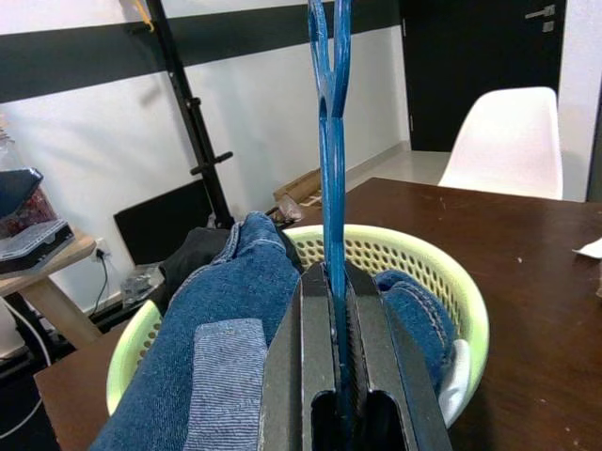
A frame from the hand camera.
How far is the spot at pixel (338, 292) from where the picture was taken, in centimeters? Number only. 9.4
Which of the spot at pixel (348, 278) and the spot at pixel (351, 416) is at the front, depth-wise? spot at pixel (351, 416)
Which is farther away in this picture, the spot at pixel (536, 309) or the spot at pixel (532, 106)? spot at pixel (532, 106)
